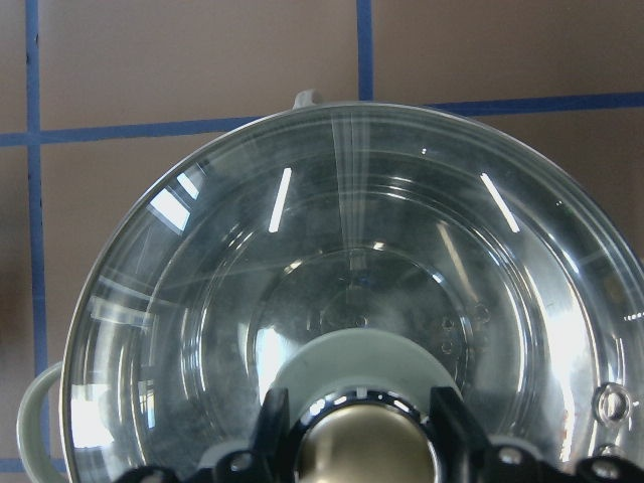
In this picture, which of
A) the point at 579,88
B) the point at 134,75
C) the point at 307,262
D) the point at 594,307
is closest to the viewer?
the point at 594,307

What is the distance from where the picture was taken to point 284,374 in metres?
0.154

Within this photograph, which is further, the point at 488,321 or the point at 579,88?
the point at 579,88

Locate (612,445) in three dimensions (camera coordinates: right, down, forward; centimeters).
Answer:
(11.4, 8.3, 18.6)

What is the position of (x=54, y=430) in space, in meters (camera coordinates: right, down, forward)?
(-0.197, 0.138, 0.332)

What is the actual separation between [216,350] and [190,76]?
0.642ft

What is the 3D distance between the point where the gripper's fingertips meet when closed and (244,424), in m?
0.119

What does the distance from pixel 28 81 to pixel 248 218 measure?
0.782 feet

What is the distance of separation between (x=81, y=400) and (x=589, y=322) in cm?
21.3

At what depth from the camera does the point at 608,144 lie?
30.7cm

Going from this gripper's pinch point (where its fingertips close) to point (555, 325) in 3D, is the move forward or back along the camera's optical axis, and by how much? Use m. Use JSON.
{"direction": "forward", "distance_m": 0.051}

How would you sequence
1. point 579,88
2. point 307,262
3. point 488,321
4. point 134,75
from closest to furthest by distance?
point 488,321, point 307,262, point 579,88, point 134,75

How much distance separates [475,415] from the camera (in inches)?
9.90

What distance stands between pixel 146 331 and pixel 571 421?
194mm

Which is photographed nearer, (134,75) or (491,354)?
(491,354)

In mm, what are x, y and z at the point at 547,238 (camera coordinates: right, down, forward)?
(93, 0, 197)

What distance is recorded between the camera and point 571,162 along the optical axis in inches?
12.15

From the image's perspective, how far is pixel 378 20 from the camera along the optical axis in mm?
320

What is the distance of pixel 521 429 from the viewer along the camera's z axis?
0.758ft

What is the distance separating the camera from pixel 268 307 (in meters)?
0.272

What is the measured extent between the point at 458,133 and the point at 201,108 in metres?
0.206

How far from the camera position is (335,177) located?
0.221 m

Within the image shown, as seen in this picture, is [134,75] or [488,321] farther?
[134,75]

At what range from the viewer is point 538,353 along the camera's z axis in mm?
221

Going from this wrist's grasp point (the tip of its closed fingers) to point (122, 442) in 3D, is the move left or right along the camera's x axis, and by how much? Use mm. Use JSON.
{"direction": "left", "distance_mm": 100}

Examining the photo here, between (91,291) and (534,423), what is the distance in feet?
0.691

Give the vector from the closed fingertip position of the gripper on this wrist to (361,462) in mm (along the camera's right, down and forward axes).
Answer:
(-2, 1, -33)
